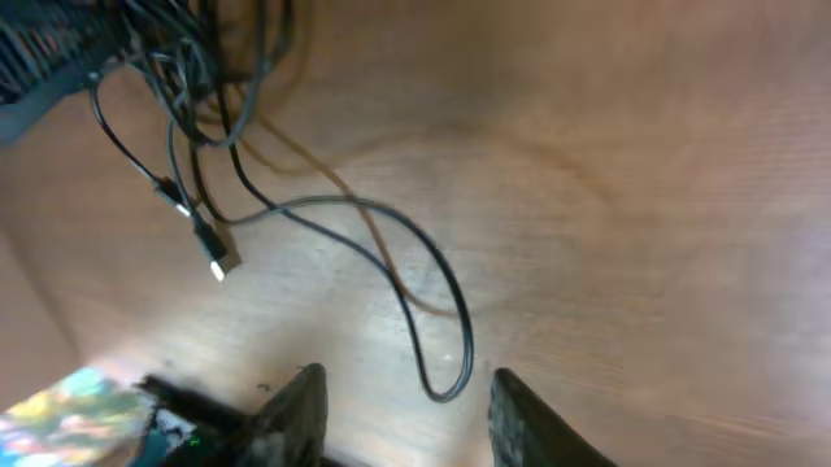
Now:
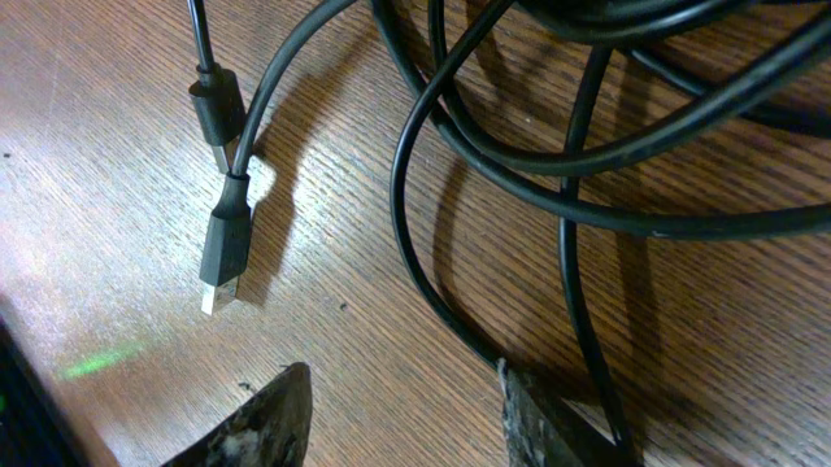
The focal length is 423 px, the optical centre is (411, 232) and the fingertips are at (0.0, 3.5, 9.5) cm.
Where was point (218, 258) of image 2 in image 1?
[207, 250]
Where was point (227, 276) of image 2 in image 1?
[218, 256]
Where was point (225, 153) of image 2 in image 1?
[182, 207]
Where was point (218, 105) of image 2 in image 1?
[166, 190]
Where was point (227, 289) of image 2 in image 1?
[224, 263]
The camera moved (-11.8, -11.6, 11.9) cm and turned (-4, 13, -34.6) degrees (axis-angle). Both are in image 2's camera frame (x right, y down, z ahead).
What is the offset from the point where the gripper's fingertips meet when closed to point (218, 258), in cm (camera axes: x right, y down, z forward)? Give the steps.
Match in image 1: (207, 250)
Lens distortion: small
Corrected for the turn = (207, 250) rotated by (4, -13, 34.6) degrees = (116, 53)
Parallax in y = 53 - 258 = -205 px
Pixels from centre = 53 - 232 = -179 px
Depth = (focal length × move down - pixels from centre × move ahead) / parallax = (423 × (-11.6) - (-179) × 11.9) / (-205) = (-4906.8 - (-2130.1)) / (-205) = -2776.7 / (-205) = 13.5 cm
Right of the camera = (x - centre x) × depth / focal length = (218 - 411) × 13.5 / 423 = -6.2 cm
Down from the camera = (y - centre y) × depth / focal length = (258 - 232) × 13.5 / 423 = 0.8 cm
From the fingertips = (right, down, depth) - fingertips = (-6.2, 0.8, 13.5) - (0.0, 3.5, 9.5) = (-6.2, -2.7, 4.0) cm
Between the fingers? no
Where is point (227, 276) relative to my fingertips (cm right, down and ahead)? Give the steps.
Match in image 1: (218, 256)
Lens distortion: small
Corrected for the turn = (218, 256) rotated by (4, -13, 34.6) degrees = (124, 67)
Parallax in y = 67 - 276 = -209 px
Pixels from centre = 67 - 232 = -165 px
Depth = (focal length × move down - pixels from centre × move ahead) / parallax = (423 × (-11.6) - (-165) × 11.9) / (-209) = (-4906.8 - (-1963.5)) / (-209) = -2943.3 / (-209) = 14.1 cm
Right of the camera = (x - centre x) × depth / focal length = (227 - 411) × 14.1 / 423 = -6.1 cm
Down from the camera = (y - centre y) × depth / focal length = (276 - 232) × 14.1 / 423 = 1.5 cm
From the fingertips = (right, down, depth) - fingertips = (-6.1, 1.5, 14.1) - (0.0, 3.5, 9.5) = (-6.1, -2.0, 4.6) cm
Between the fingers? no
